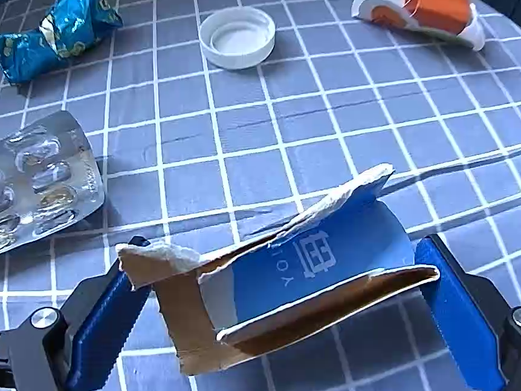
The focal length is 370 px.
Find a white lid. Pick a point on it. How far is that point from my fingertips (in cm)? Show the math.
Where the fingertips would meet: pixel (284, 246), depth: about 13.1 cm
White lid: pixel (237, 38), depth: about 19.4 cm
Forward = object depth - fingertip depth = 19.4 - 13.1 = 6.3 cm
Right of the fingertips: about -2.6 cm
Down from the fingertips: about -9.4 cm
Distance = sqrt(forward^2 + right^2 + down^2) = sqrt(6.3^2 + (-2.6)^2 + (-9.4)^2) = 11.6 cm
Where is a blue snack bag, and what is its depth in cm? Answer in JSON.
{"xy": [82, 16], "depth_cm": 17.4}
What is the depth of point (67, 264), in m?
0.127
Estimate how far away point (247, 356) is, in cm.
9.3
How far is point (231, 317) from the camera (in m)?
0.101
